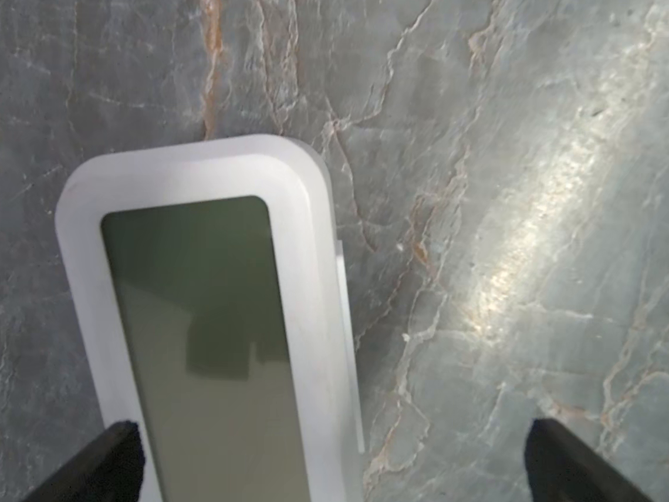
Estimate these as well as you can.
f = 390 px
Operator: Compute the depth of the surface at (40, 468) in camera coordinates. I need it in mm. Digits only.
Robot: 191
Operator: quick check: the surface at (94, 51) or the surface at (112, 220) closer to cam?
Robot: surface at (112, 220)
Operator: Distance of the surface at (554, 258) from the lens (mm)? Digits only.
Robot: 144
